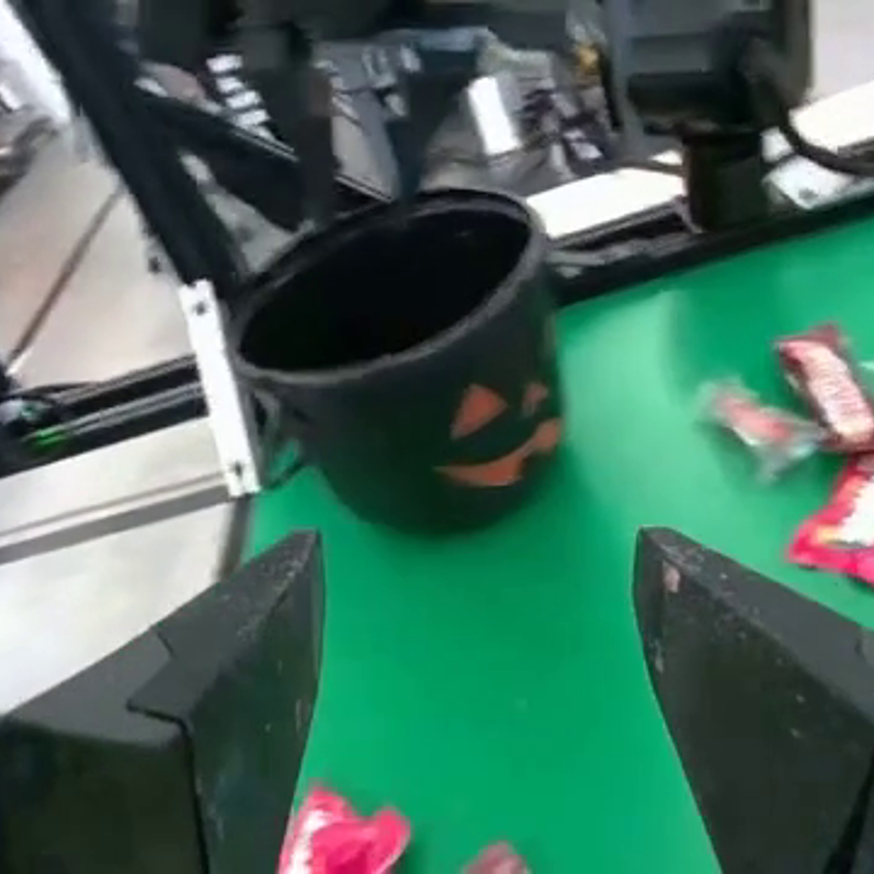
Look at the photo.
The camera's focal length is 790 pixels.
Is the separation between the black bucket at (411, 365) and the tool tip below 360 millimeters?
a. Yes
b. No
a
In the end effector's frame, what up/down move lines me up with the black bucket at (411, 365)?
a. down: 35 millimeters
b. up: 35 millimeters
a
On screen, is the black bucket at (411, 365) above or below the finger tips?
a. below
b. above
b
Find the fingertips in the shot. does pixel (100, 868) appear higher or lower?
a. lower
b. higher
a
